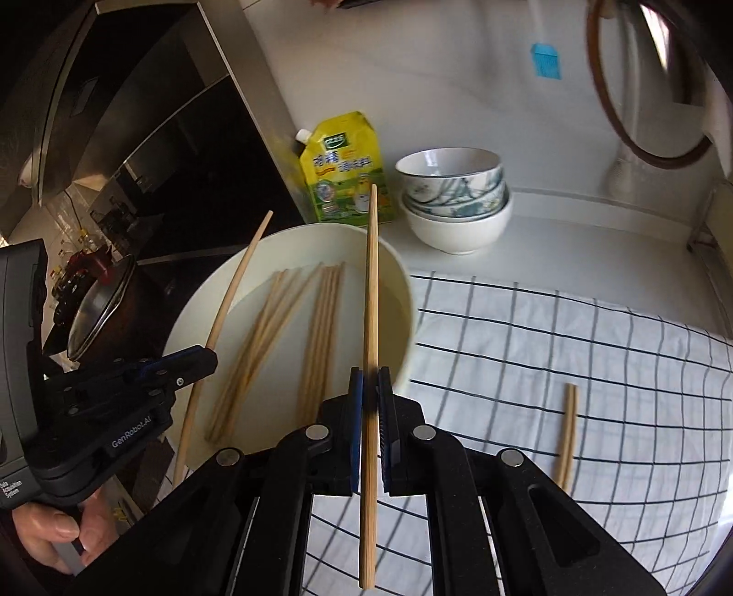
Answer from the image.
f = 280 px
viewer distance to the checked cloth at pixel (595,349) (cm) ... 21.3
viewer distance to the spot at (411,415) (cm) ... 9.1
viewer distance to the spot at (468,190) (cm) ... 23.8
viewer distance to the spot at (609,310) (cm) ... 20.8
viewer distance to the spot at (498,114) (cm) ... 25.9
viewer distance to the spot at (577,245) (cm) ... 29.8
